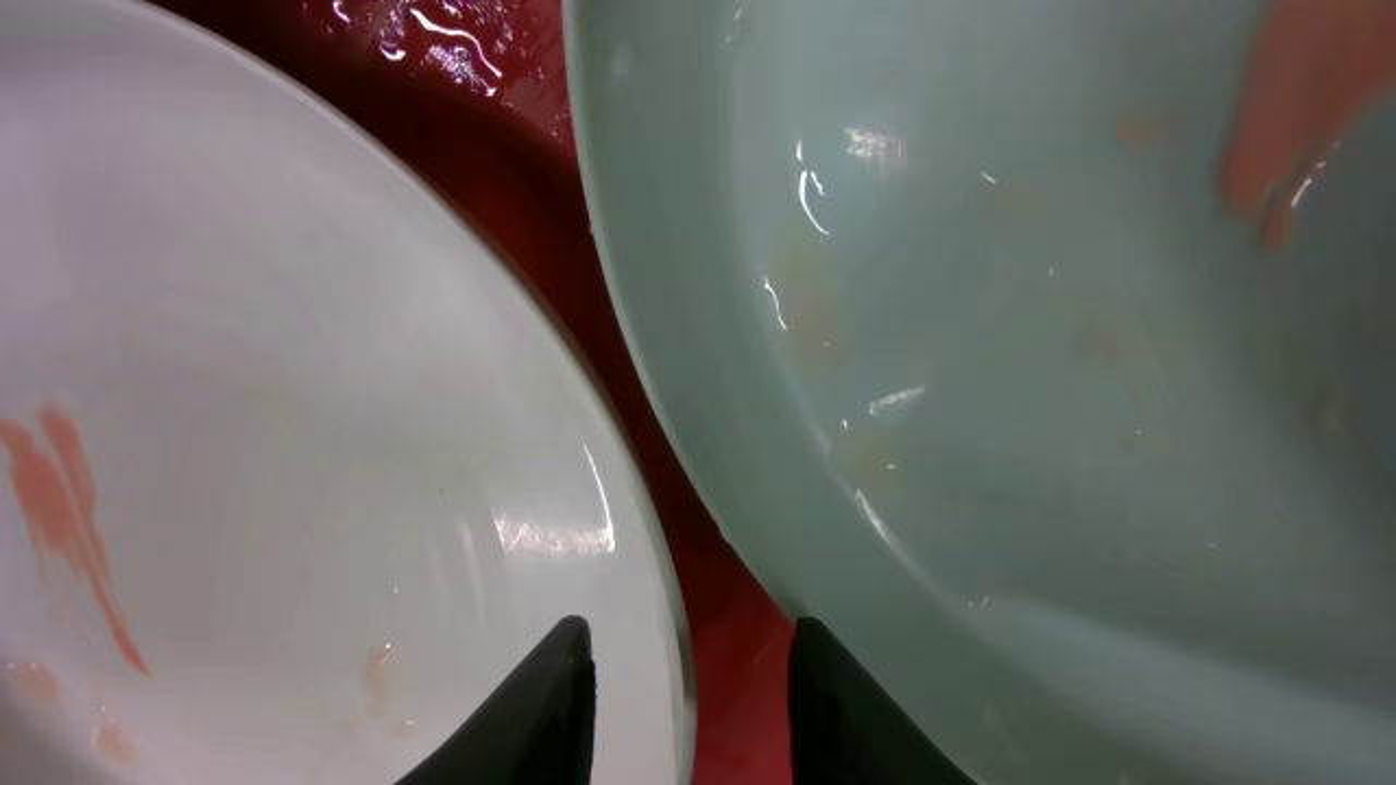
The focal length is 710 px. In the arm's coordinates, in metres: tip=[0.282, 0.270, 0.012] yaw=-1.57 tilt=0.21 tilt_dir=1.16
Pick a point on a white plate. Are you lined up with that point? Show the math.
White plate: pixel (371, 504)
Spot straight below the gripper: (708, 590)
Gap right in the picture ≈ -0.052 m
Gap up in the picture ≈ 0.011 m
Picture right, in the arm's axes = (cos(yaw), sin(yaw)) = (cos(-1.57), sin(-1.57)) = (0.001, -1.000)
Picture up, in the arm's axes = (-sin(yaw), cos(yaw)) = (1.000, 0.001)
Move = gap right × picture right + gap up × picture up = -0.052 × (0.001, -1.000) + 0.011 × (1.000, 0.001) = (0.011, 0.052) m
Target = tip + move = (0.282, 0.270) + (0.011, 0.052) = (0.293, 0.322) m
Length of the move = √(0.011² + 0.052²) = 0.053 m
Lined up (within 0.02 m)? 0.053 ≥ 0.02, so no
